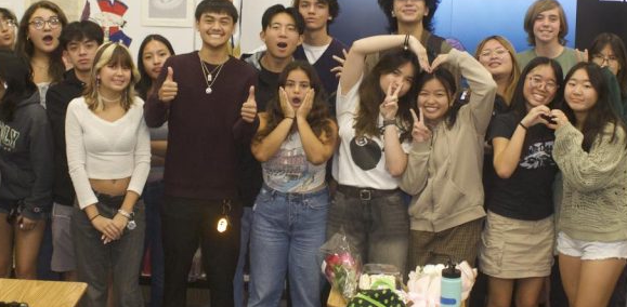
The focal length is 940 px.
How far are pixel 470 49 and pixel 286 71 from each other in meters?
2.26

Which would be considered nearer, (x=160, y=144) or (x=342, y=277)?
(x=342, y=277)

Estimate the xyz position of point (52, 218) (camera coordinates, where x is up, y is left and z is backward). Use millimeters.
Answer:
(-290, 1159, -4165)

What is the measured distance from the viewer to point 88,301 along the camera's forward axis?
156 inches

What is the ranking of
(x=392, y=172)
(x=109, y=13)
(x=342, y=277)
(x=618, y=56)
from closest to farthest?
(x=342, y=277) → (x=392, y=172) → (x=618, y=56) → (x=109, y=13)

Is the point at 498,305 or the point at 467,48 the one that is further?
the point at 467,48

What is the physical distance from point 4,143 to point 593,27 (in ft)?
11.4

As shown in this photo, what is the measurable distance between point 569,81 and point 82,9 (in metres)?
3.25

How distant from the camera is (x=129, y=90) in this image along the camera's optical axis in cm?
398

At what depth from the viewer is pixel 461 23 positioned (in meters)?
5.74

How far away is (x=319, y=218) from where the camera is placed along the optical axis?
3.95 meters

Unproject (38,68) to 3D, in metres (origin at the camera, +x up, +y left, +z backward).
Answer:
(0.40, 1.29, -4.36)

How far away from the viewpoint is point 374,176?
12.7ft

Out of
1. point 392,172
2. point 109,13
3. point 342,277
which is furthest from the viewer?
point 109,13

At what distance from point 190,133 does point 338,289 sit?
1109 mm

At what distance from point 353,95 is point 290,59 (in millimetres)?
397

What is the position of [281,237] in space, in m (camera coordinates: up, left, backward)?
(-0.35, 0.14, -3.96)

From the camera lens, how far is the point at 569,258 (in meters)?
3.81

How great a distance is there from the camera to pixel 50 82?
430cm

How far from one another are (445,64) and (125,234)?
1505 mm

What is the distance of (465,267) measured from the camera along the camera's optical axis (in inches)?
129

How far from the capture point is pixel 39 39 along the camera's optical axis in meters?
4.30

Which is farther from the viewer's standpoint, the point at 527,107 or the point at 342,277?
the point at 527,107
